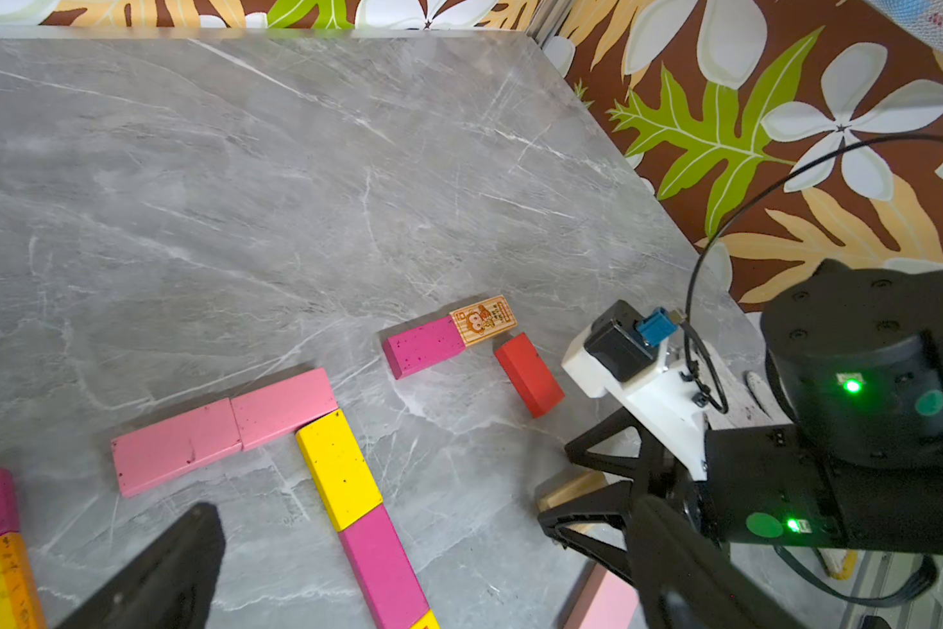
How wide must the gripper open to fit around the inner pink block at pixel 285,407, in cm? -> Just about 3.1 cm.
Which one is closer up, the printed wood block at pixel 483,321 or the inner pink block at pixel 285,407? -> The inner pink block, I think.
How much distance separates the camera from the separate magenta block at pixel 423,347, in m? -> It's roughly 0.327 m from the lens.
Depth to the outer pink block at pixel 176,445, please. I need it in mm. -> 239 mm from the camera.
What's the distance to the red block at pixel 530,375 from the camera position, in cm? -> Its depth is about 35.5 cm.
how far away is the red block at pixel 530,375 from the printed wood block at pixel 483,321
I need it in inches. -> It's about 2.2 in.
